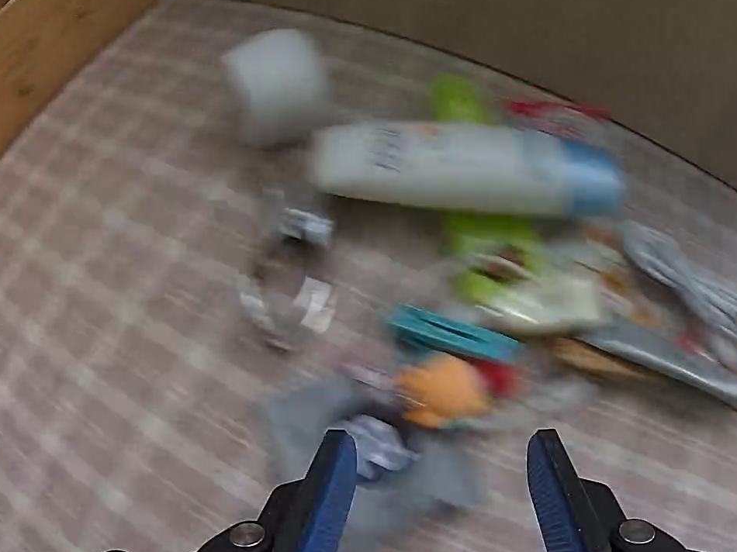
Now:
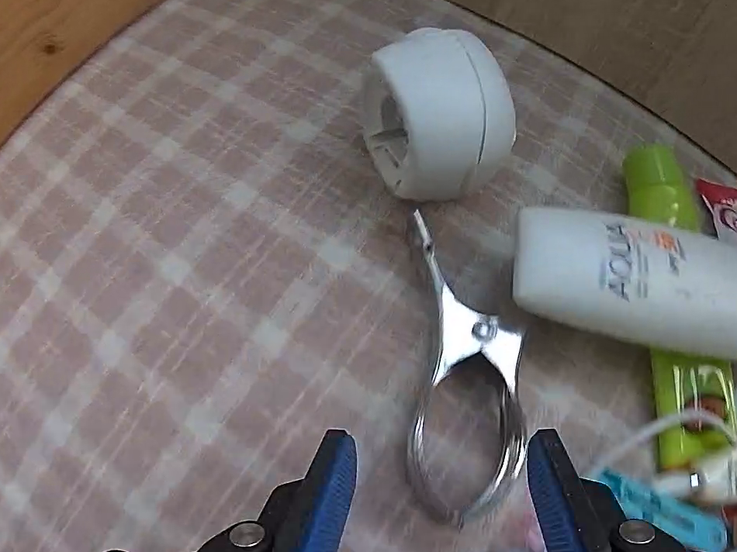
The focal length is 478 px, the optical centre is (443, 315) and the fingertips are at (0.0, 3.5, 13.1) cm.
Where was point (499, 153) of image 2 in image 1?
[307, 101]
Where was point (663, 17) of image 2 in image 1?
out of view
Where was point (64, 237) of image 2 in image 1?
[40, 214]
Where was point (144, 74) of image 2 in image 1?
[92, 101]
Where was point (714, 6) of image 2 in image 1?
out of view
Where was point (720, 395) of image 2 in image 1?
[514, 245]
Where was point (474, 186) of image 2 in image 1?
[299, 130]
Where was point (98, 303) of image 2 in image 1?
[62, 249]
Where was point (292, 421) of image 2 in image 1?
[187, 299]
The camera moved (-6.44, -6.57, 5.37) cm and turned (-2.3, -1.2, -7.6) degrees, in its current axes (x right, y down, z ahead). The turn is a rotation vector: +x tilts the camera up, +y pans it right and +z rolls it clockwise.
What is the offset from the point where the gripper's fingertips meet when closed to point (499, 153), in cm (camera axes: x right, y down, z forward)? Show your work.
In image 1: (307, 101)
Lens distortion: too large to triangulate
Depth by eye ~ 15.0 cm
Right of the camera ~ 1.8 cm
Down from the camera ~ -5.4 cm
From the fingertips = (right, down, depth) - fingertips = (1.8, -5.4, 15.0) - (0.0, 3.5, 13.1) = (1.8, -8.9, 1.9) cm
Is that point where the fingertips would close? no
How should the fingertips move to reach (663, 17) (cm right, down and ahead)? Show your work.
In image 1: out of view, so can't triangulate
Depth by eye ~ 18.4 cm
Right of the camera ~ 10.9 cm
Down from the camera ~ -14.8 cm
From the fingertips = (right, down, depth) - fingertips = (10.9, -14.8, 18.4) - (0.0, 3.5, 13.1) = (10.9, -18.3, 5.3) cm
Is that point where the fingertips would close? no
